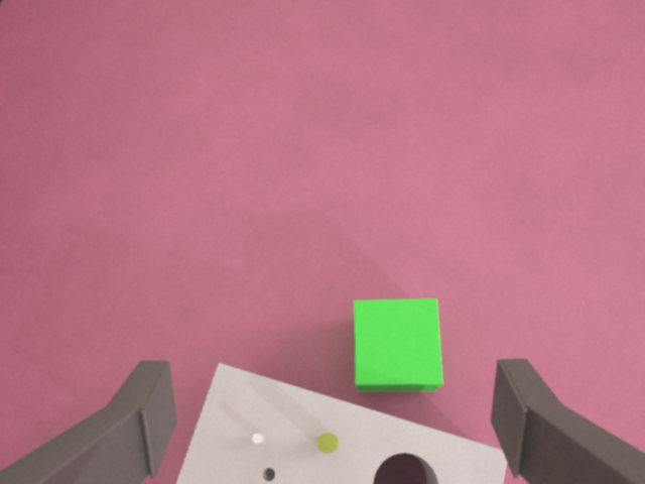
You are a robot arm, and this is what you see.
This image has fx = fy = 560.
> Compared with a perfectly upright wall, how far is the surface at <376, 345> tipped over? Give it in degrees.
90
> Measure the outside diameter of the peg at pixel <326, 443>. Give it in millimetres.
10
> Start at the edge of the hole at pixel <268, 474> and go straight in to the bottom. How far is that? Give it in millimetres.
10
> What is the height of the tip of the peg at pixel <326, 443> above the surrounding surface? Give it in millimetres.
21
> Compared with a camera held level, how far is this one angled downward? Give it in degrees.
70
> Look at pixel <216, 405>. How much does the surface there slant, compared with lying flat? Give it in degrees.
0
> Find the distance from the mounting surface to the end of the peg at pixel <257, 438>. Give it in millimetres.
11
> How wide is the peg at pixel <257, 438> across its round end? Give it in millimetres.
5
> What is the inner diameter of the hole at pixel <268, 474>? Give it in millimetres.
7
